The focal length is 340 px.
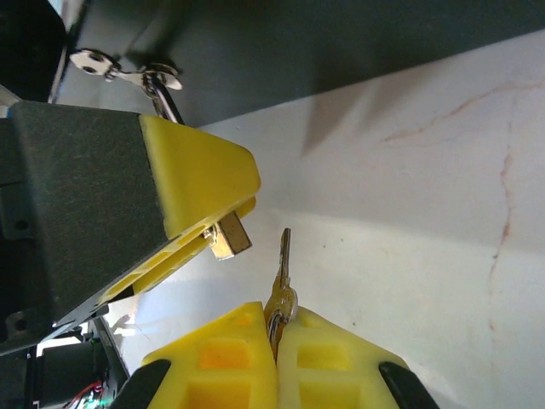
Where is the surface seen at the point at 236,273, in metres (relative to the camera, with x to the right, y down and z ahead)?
(-0.018, 0.036, 0.177)

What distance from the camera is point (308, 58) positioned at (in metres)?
0.106

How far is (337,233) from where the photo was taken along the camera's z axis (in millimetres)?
122

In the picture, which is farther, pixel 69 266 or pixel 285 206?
pixel 285 206

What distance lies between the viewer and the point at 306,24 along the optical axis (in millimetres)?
89

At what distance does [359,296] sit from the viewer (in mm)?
111

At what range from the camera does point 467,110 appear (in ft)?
0.288

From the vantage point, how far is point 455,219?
0.088m

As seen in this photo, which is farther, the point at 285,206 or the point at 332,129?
the point at 285,206

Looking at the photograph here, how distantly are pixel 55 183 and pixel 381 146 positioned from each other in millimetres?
95

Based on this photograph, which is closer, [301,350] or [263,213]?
[301,350]

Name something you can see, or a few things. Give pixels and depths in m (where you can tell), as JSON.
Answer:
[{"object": "key", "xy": [282, 270]}, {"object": "padlock", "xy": [228, 236], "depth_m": 0.114}]

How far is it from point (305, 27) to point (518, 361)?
0.097m

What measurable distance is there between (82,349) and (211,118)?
0.348 m

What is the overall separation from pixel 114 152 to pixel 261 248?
0.286 ft

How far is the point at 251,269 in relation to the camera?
16.5 centimetres

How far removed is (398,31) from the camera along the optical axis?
0.086 meters

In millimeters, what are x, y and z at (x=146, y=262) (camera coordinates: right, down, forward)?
(-34, 16, 91)
